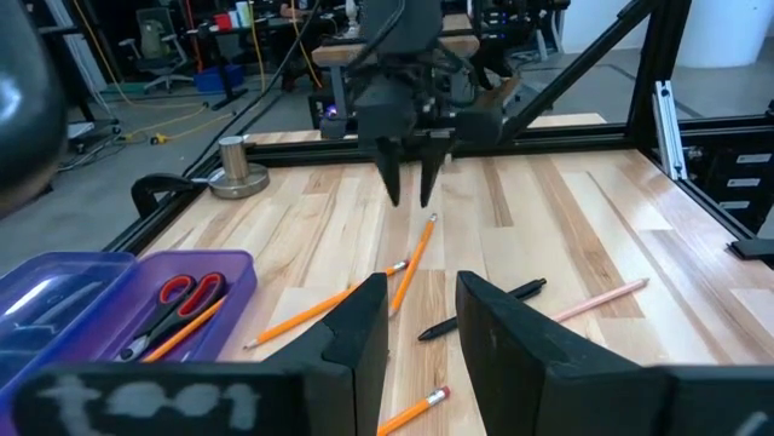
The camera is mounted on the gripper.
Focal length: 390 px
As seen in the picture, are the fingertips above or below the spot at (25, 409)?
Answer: above
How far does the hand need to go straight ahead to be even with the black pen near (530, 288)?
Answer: 24.5 cm
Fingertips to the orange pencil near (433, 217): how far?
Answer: 41.7 cm
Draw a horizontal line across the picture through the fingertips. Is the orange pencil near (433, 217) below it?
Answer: no
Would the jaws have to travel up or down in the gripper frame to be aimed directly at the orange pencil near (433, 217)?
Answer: down
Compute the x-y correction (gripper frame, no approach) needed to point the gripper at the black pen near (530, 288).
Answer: right 12.8 cm, down 13.8 cm
